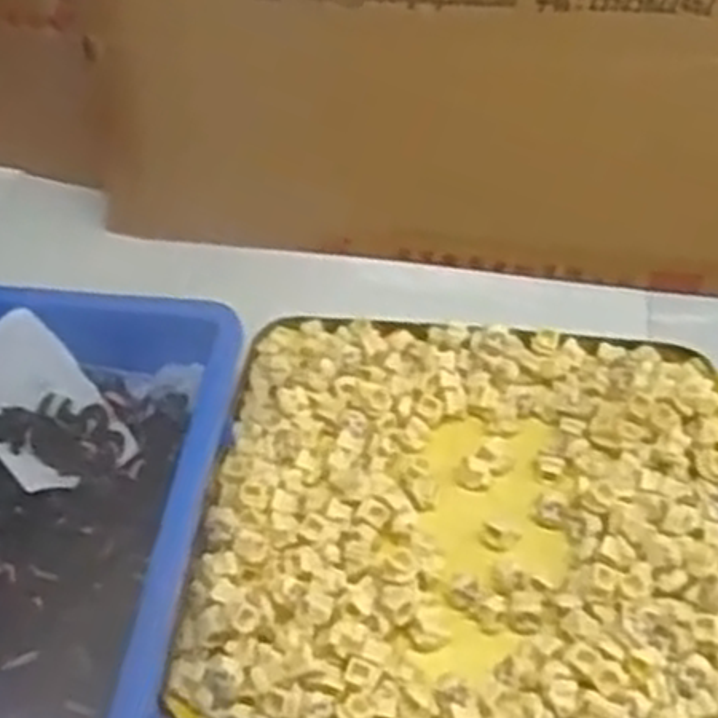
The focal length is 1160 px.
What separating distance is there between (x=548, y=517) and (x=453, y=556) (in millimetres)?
50

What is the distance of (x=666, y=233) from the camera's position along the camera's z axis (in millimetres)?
641

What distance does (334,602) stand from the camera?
1.652 ft

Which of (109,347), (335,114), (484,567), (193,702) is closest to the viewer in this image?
(193,702)

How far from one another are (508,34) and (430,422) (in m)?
0.206

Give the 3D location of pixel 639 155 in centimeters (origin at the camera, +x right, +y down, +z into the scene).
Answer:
(15.0, -11.0, 62.5)

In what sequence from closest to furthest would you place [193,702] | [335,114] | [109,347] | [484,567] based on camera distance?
[193,702] → [484,567] → [109,347] → [335,114]

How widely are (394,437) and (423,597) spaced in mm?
91

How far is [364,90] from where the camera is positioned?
2.092 feet

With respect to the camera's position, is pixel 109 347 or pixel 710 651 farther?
pixel 109 347

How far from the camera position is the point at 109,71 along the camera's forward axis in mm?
637

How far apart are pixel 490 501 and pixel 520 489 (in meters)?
0.016

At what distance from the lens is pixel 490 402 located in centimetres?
59.6

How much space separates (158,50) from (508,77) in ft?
0.630

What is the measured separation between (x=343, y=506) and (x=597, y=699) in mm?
140

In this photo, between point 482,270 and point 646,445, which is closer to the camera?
point 646,445

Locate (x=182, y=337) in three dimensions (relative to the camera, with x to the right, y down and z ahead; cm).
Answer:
(-9.0, -1.1, 59.3)

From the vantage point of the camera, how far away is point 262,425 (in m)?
0.584

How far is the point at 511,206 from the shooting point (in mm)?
667

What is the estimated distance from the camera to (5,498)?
555mm

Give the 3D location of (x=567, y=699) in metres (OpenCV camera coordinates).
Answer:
(0.081, 0.133, 0.477)

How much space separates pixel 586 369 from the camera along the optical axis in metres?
0.603

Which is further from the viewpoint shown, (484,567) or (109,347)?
(109,347)
